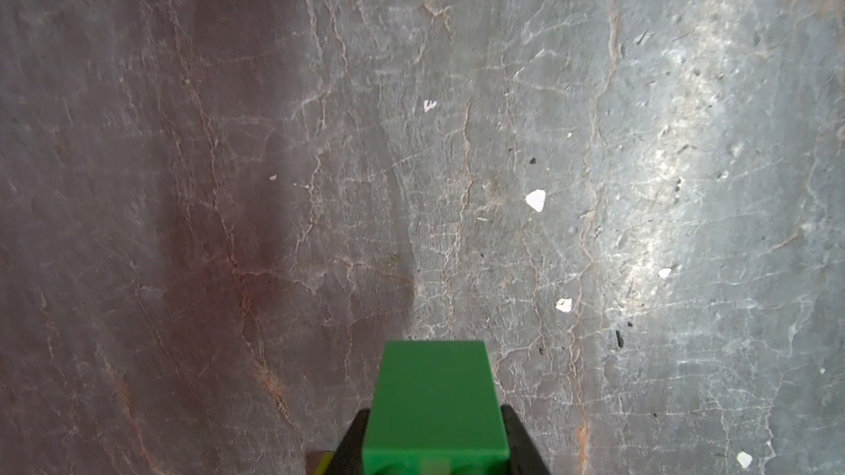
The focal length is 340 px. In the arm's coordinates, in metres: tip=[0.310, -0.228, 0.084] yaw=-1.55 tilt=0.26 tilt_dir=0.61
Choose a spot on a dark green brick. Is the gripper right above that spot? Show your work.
Dark green brick: pixel (433, 392)
Going straight down, the gripper lands at: (434, 425)
Offset right in the image ≈ 0.000 m
Offset up in the image ≈ 0.014 m
Image right, in the arm's axes = (cos(yaw), sin(yaw)) = (cos(-1.55), sin(-1.55)) = (0.021, -1.000)
Image up, in the arm's axes = (-sin(yaw), cos(yaw)) = (1.000, 0.021)
Move = offset right × image right + offset up × image up = 0.000 × (0.021, -1.000) + 0.014 × (1.000, 0.021) = (0.014, 0.000) m
Goal = tip + move = (0.310, -0.228) + (0.014, 0.000) = (0.324, -0.228) m
Distance to move = √(0.014² + 0.000²) = 0.014 m
Lined up (within 0.02 m)? 0.014 < 0.02, so yes
